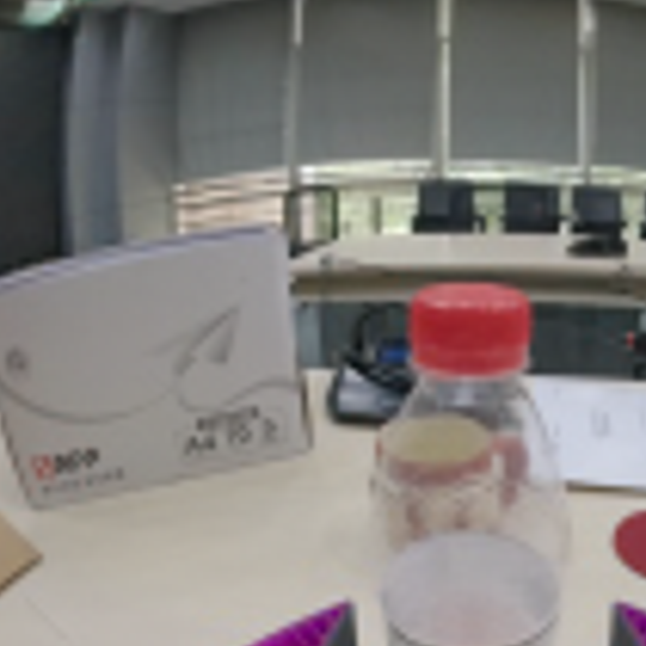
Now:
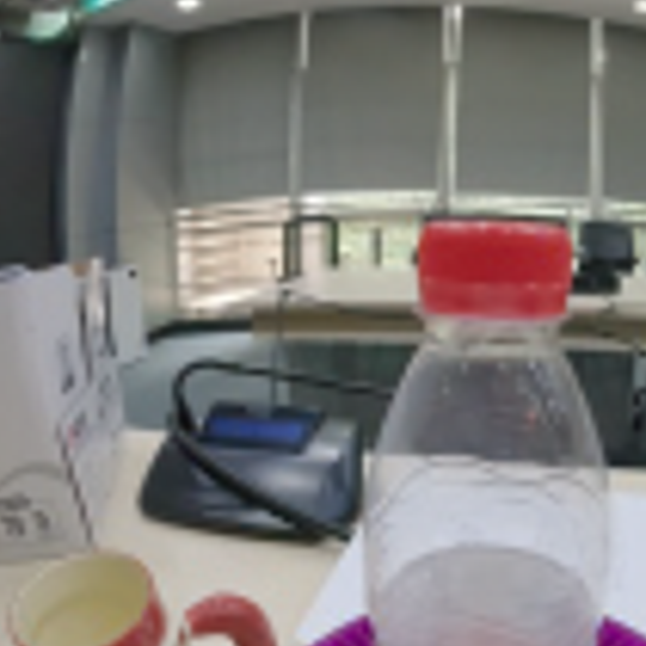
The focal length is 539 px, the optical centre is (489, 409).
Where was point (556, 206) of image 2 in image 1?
[547, 172]
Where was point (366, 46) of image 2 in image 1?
[360, 21]
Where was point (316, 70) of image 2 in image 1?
[311, 46]
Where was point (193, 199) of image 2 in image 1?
[191, 175]
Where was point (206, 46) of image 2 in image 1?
[200, 25]
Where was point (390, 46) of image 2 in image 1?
[384, 21]
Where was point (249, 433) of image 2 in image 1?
hidden
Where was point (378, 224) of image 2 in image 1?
[377, 192]
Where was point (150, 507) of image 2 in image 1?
[346, 416]
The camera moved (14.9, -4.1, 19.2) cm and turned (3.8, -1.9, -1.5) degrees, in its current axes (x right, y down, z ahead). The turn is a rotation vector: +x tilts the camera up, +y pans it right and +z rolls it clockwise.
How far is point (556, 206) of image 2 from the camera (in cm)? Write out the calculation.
Same point in image 1: (547, 172)
Lens distortion: too large to triangulate
Estimated depth ≈ 464.2 cm
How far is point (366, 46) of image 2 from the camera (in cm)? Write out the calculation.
Same point in image 1: (360, 21)
Lens distortion: too large to triangulate
Estimated depth ≈ 389.9 cm
